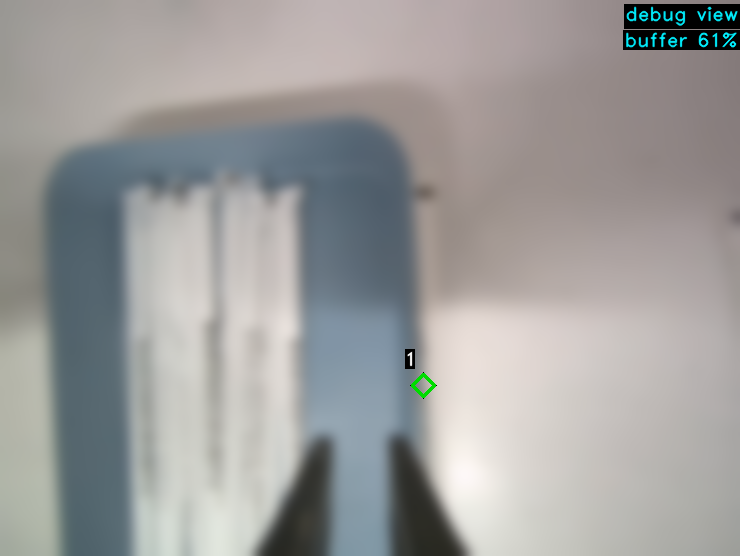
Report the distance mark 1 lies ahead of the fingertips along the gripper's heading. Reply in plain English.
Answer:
The forward offset of mark 1 from the gripper's fingertips along the gripper's axis is 62 mm.
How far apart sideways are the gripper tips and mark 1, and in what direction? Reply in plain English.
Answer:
The side offset from the fingertips to mark 1 works out to 38 mm right.
